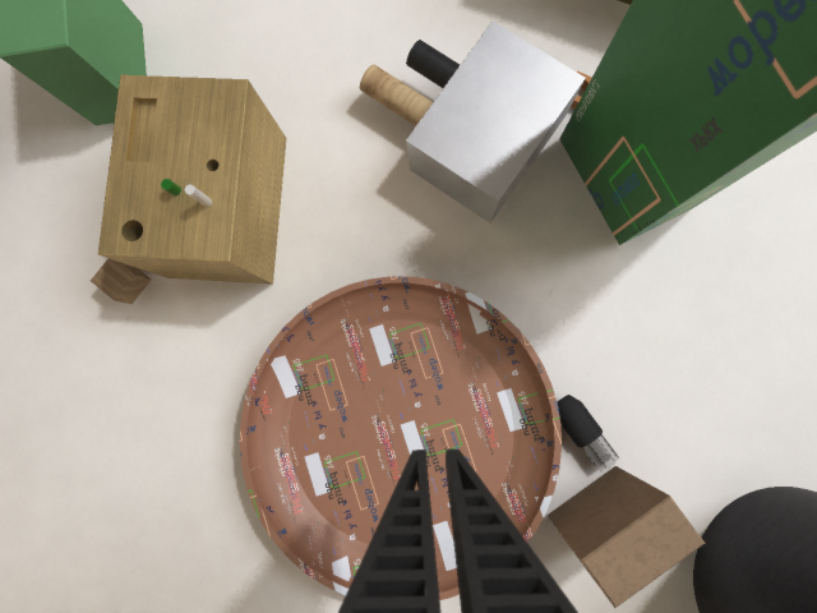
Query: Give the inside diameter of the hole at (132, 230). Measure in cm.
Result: 1.0 cm
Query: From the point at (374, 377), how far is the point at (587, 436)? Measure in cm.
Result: 11.2 cm
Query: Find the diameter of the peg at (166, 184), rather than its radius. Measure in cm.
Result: 0.5 cm
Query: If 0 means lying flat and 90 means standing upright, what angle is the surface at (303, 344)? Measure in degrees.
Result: 34°
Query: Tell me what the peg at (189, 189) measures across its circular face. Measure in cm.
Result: 0.4 cm
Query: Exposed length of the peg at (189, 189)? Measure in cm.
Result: 1.8 cm
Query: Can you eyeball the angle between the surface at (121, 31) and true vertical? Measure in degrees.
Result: 0°
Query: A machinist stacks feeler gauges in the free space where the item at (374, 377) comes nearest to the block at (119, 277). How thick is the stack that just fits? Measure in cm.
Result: 8.2 cm
